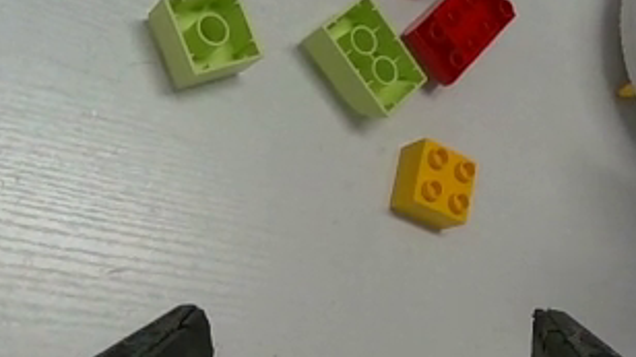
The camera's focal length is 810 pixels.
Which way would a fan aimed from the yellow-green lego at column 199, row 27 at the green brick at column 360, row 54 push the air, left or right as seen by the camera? Right
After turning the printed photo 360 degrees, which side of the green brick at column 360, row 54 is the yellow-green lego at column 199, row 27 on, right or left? Left
